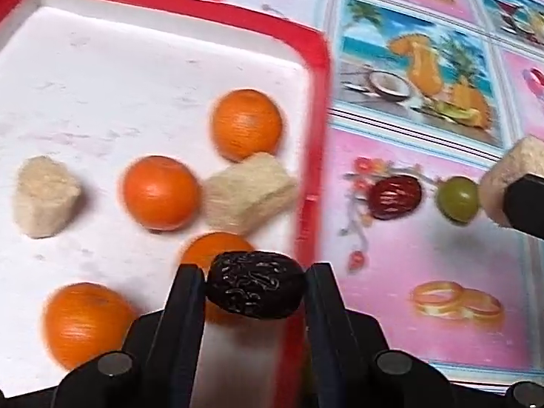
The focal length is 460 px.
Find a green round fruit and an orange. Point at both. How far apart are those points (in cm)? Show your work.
Green round fruit: pixel (458, 200), depth ≈ 22.3 cm
Orange: pixel (244, 124), depth ≈ 21.1 cm
Difference in the image plane ≈ 11.9 cm
Depth difference = 22.3 - 21.1 = 1.2 cm
Distance = √(difference in the image plane² + depth difference²) = √(11.9² + 1.2²) = 12.0 cm
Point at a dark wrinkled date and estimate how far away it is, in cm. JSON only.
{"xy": [392, 197], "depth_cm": 21.9}
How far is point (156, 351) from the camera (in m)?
0.09
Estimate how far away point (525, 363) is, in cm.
18.3
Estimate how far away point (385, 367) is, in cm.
7.7
